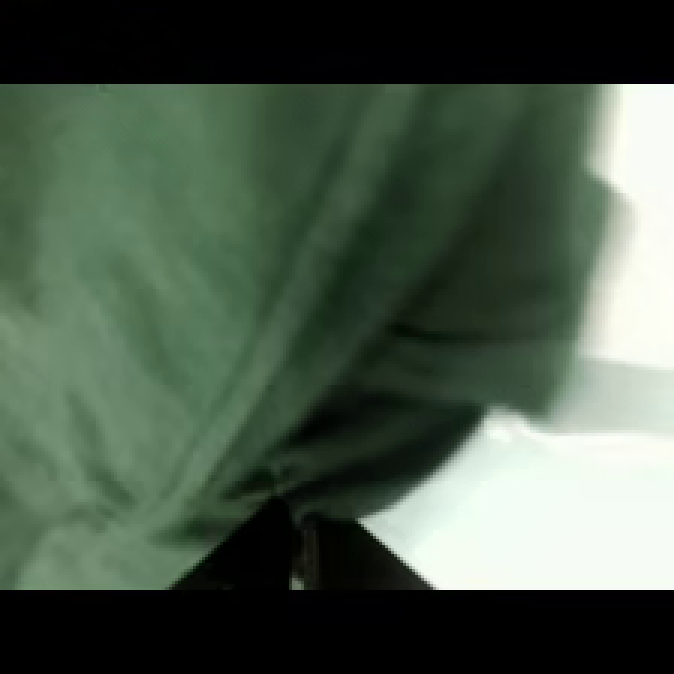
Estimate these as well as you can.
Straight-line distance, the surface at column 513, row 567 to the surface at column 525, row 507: 0.8 inches.
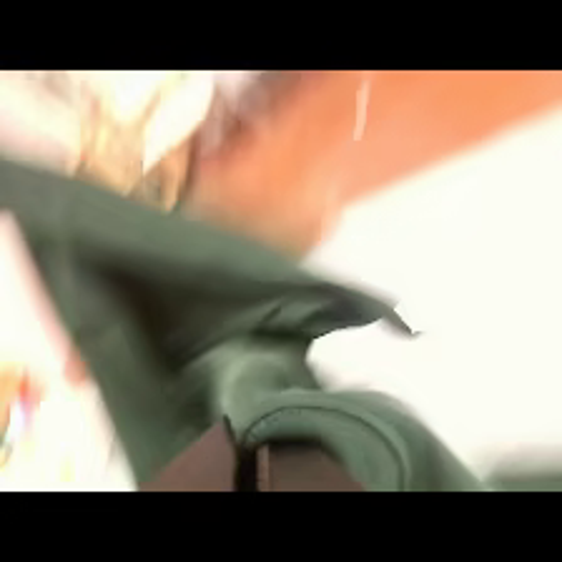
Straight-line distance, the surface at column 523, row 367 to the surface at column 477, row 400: 1.9 inches.
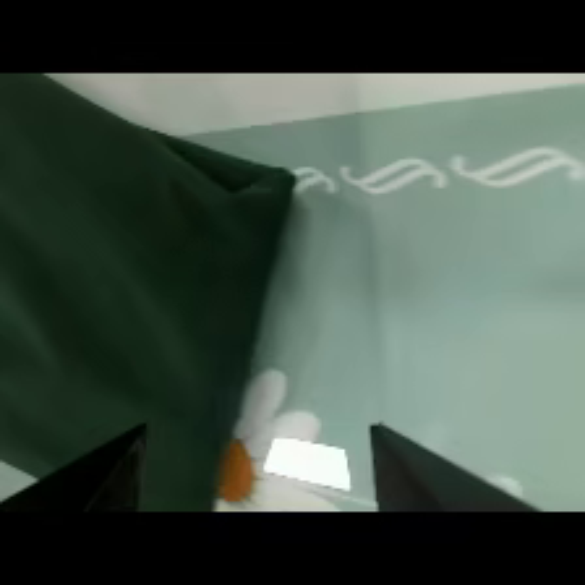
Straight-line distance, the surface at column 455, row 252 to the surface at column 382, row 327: 1.4 inches.
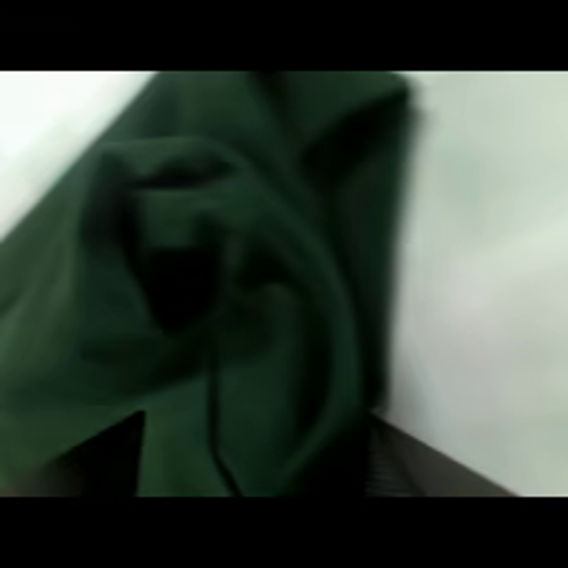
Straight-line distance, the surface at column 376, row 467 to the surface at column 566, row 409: 2.0 inches.
